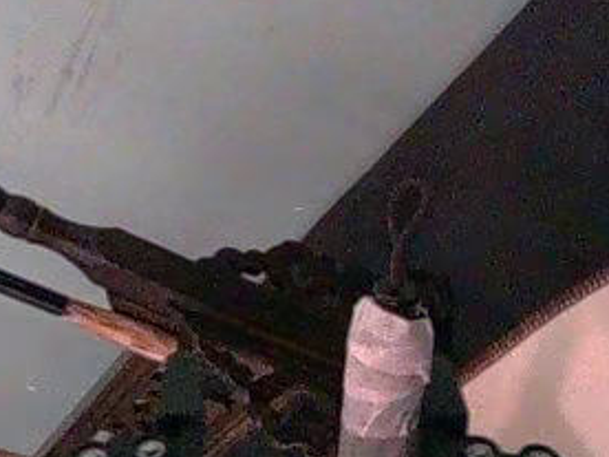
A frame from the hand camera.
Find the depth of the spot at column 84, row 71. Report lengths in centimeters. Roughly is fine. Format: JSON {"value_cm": 43}
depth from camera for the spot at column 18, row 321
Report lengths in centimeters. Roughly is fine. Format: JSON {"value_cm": 61}
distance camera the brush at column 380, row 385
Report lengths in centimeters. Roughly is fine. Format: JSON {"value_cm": 16}
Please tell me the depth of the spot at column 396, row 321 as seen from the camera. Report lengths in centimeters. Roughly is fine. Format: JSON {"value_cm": 16}
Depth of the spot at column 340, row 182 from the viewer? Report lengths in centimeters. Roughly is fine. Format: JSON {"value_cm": 48}
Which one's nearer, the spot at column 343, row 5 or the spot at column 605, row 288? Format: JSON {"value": "spot at column 605, row 288"}
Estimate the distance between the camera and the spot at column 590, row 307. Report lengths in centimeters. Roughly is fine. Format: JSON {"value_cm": 27}
